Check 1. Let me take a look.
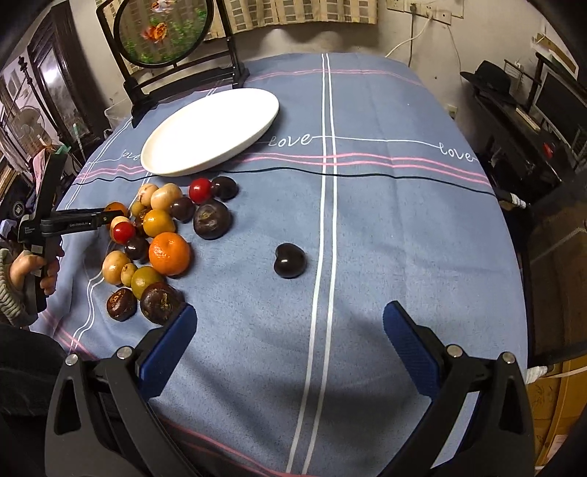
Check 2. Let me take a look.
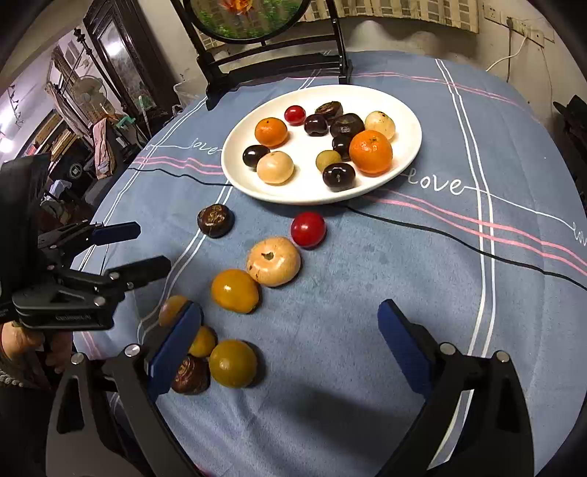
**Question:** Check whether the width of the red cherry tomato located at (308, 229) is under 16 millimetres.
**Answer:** no

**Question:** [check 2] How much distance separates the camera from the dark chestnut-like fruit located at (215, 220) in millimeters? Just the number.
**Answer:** 240

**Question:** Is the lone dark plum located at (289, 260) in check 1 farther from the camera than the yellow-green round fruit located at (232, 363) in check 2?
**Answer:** yes

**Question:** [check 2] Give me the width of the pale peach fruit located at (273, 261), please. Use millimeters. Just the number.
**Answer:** 46

